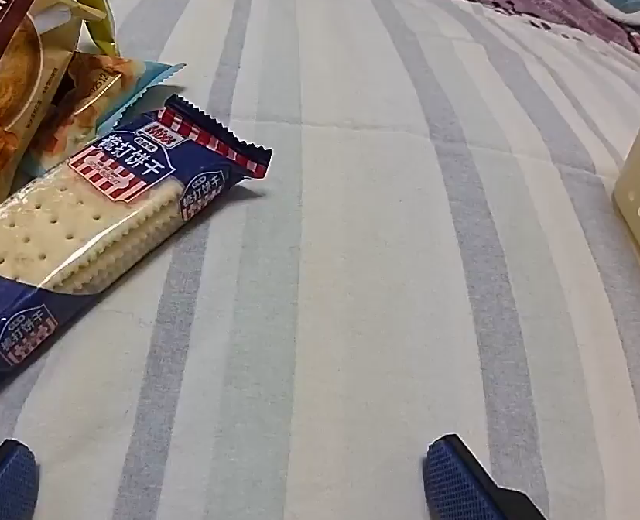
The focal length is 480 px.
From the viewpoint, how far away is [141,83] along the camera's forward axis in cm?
18.4

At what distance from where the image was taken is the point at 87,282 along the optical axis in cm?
12.3

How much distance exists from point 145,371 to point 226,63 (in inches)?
6.75

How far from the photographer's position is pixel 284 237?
0.154m

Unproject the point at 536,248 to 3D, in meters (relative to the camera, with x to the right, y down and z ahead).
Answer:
(0.084, -0.006, 0.170)

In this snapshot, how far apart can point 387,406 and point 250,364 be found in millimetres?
39

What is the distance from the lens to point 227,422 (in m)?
0.112

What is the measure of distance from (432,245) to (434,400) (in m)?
0.057

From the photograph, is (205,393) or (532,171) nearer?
(205,393)

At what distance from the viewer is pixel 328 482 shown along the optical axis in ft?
0.349

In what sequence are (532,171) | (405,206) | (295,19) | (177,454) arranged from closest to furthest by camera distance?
(177,454)
(405,206)
(532,171)
(295,19)

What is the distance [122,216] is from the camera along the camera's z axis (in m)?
0.131

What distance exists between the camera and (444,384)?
0.129 m

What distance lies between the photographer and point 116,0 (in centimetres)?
30.2

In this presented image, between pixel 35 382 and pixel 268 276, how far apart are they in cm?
7.5

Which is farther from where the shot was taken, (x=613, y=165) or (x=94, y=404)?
(x=613, y=165)

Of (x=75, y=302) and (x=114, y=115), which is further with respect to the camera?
(x=114, y=115)

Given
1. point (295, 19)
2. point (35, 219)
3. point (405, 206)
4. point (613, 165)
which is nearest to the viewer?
point (35, 219)

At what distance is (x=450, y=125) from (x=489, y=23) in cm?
23.2

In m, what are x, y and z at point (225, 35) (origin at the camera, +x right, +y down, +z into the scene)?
(-0.050, -0.133, 0.254)

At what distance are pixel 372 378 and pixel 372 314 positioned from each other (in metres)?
0.021

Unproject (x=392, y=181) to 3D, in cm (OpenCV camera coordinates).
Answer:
(2.8, -3.0, 18.0)

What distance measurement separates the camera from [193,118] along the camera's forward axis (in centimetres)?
16.2
